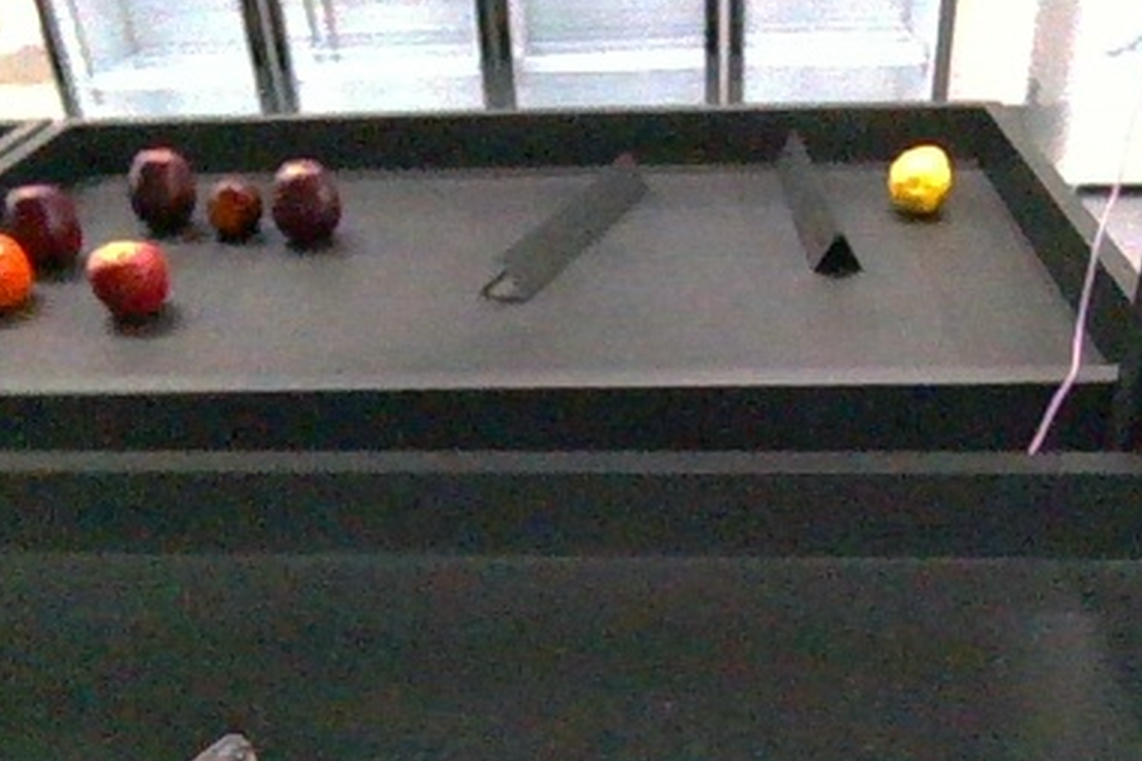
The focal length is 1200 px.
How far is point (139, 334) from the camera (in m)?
1.058
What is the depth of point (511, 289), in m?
1.111
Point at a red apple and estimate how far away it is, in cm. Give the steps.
Position in the image: (127, 271)
Edges: (91, 280), (169, 280)
Span in the image = 169 - 91 = 78 px
True span: about 6.5 cm
Distance = focal length * true span / span in the image = 1200 * 6.5 / 78 = 100.0 cm
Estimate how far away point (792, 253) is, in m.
1.185
